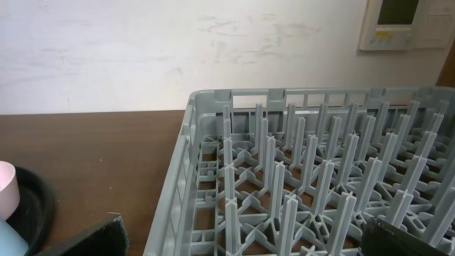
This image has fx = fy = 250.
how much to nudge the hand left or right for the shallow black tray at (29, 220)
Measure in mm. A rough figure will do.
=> Looks like 266 millimeters to the left.
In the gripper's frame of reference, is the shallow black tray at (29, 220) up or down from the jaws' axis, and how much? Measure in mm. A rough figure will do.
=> The gripper should go 149 millimeters down.
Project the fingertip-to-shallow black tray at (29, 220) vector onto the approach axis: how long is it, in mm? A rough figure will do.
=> Something like 162 millimeters.
